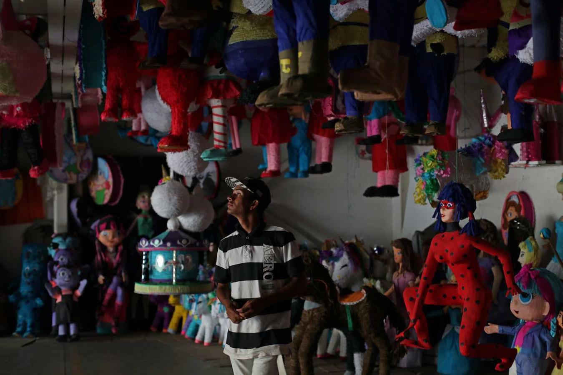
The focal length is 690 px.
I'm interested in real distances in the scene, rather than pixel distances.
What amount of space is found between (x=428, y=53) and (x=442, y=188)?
149 centimetres

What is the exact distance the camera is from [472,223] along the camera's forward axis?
385 centimetres

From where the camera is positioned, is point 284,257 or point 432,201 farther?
point 432,201

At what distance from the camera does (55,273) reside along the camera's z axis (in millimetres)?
7781

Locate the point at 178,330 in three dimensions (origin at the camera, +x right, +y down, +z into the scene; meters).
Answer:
(-1.24, 1.71, 8.24)

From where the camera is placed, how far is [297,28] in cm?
258

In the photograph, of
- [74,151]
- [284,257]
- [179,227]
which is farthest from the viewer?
[74,151]

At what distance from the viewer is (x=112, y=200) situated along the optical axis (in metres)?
8.40

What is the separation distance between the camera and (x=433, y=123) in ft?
12.8

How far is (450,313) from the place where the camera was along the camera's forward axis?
5.64 meters

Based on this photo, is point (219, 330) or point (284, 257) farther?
point (219, 330)

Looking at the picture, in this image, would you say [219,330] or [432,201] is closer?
[432,201]

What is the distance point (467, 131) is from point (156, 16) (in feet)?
11.6

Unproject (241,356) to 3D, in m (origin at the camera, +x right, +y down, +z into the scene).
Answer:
(-0.18, 0.77, 3.10)

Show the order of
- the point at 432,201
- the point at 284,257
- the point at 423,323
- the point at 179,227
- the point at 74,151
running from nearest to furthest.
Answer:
the point at 284,257
the point at 423,323
the point at 432,201
the point at 179,227
the point at 74,151

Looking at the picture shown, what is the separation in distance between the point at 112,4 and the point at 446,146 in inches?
130

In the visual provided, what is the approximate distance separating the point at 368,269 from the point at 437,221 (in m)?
2.76

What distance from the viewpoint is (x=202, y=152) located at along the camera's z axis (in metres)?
5.94

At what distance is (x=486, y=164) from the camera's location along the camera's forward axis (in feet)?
16.4

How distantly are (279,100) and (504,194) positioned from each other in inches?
172

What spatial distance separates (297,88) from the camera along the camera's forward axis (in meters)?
2.45

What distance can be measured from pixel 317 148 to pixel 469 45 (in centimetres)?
183

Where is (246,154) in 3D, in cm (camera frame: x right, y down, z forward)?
(-46, -44, 916)
